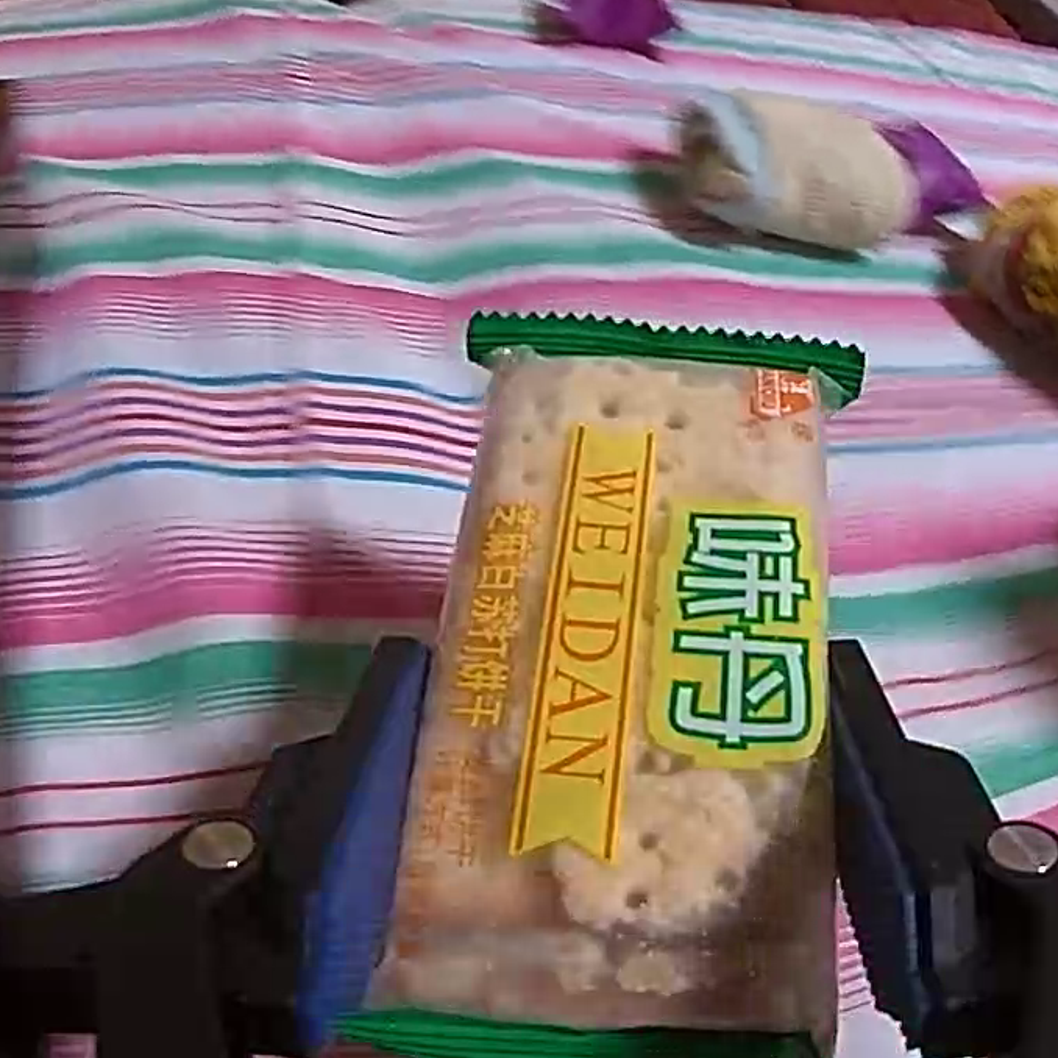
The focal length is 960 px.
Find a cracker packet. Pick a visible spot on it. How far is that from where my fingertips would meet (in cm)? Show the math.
Where the fingertips would meet: at (612, 659), depth ≈ 13.1 cm
Cracker packet: at (617, 873), depth ≈ 8.9 cm
Ahead = object depth - fingertip depth = 8.9 - 13.1 = -4.2 cm
Right of the fingertips ≈ 0.1 cm
Down from the fingertips ≈ 1.2 cm
Straight-line distance = √(ahead² + right² + down²) = √((-4.2)² + 0.1² + 1.2²) = 4.4 cm
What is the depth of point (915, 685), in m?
0.20
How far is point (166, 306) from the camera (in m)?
0.23
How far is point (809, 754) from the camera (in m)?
0.10
